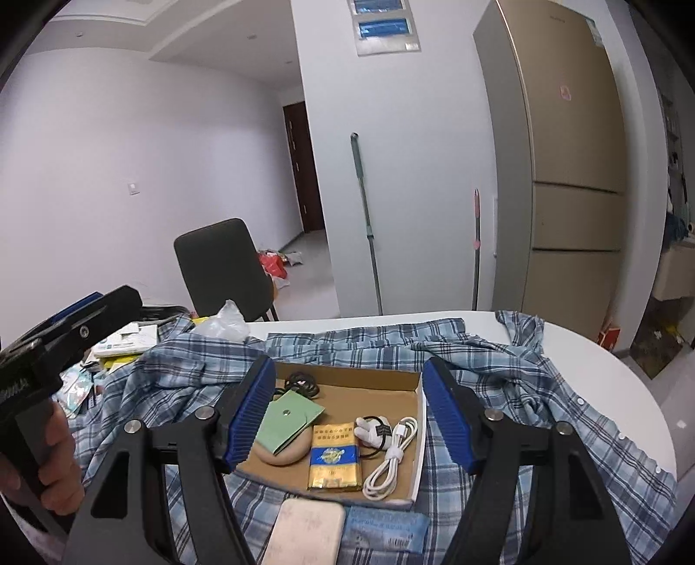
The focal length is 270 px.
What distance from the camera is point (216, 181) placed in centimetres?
222.6

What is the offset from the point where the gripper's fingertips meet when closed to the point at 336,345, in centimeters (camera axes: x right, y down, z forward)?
(-1.8, 6.2, 34.0)

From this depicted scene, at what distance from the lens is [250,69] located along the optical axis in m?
2.206

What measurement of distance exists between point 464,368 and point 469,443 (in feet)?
1.038

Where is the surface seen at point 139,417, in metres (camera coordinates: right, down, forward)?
(-0.354, 0.218, 0.315)

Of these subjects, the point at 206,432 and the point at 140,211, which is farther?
the point at 140,211

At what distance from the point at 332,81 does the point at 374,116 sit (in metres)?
0.305

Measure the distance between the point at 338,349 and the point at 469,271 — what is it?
1.173m

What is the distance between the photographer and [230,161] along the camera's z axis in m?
2.401

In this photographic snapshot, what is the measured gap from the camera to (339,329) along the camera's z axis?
0.528 metres

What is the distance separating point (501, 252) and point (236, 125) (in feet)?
9.516

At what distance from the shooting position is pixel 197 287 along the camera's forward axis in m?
1.048

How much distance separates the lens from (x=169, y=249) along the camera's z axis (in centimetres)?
171.7

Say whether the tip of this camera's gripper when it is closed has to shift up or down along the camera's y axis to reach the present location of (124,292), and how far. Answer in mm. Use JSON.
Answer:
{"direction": "up", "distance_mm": 36}

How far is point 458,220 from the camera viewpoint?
1.275 metres

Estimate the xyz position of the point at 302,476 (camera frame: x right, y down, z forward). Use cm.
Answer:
(-5.1, 21.5, 25.1)

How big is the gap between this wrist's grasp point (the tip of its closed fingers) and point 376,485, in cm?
20.0

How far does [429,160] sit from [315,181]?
302.6cm

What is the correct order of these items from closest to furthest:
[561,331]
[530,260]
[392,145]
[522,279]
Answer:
[561,331] → [530,260] → [522,279] → [392,145]

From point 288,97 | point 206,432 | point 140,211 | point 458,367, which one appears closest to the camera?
point 206,432

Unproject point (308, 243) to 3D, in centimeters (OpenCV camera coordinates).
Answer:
(-55.0, -68.8, 383.7)

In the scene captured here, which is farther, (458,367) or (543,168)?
(543,168)

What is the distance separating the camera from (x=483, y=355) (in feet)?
1.099

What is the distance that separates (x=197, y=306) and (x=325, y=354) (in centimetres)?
90.5

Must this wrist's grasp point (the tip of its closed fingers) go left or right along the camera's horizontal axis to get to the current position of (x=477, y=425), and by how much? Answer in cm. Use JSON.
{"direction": "right", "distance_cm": 4.4}

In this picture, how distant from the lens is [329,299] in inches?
89.36

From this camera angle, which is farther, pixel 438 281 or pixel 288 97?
pixel 288 97
